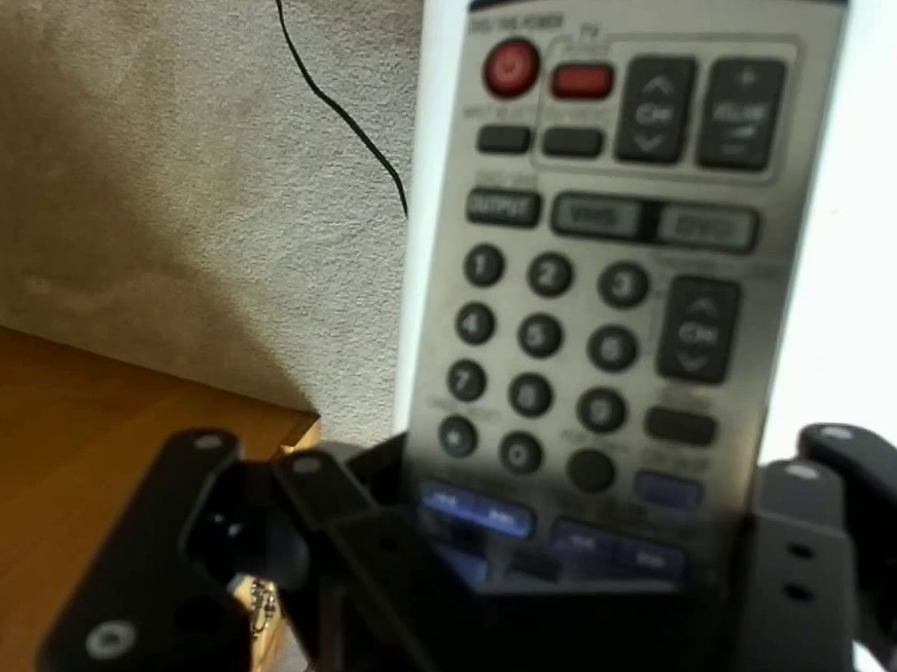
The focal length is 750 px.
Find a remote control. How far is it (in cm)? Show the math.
Location: (645, 90)
Edge pixels: (434, 253), (786, 306)
Apparent size = sqrt((786 - 434)**2 + (306 - 253)**2) = 356 px
Real size ~ 4.7 cm
Distance from the camera = focal length * real size / apparent size = 750 * 4.7 / 356 = 9.9 cm
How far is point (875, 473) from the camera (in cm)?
11.1
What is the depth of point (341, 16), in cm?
87.5
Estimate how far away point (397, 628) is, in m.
0.081
